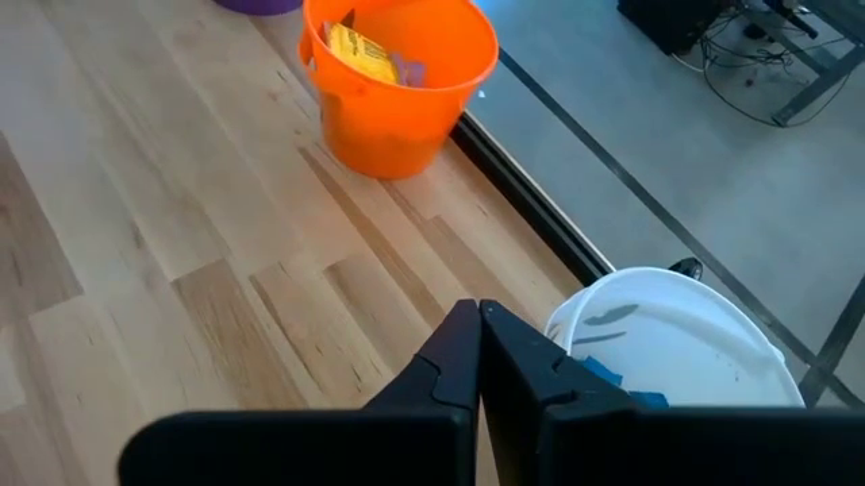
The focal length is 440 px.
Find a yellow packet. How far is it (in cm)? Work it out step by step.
Location: (356, 49)
Edge pixels: (326, 32), (398, 75)
Apparent span = sqrt((398 - 326)^2 + (75 - 32)^2) = 84 px
Actual span ≈ 6.5 cm
Distance = focal length * actual span / apparent span = 440 * 6.5 / 84 = 34.0 cm
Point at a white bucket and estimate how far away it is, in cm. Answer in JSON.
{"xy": [668, 335], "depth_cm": 30.0}
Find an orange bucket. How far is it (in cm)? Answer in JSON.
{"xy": [388, 122], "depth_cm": 31.6}
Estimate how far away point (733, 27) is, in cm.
259.8
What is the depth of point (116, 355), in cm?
26.7
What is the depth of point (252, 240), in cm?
32.9
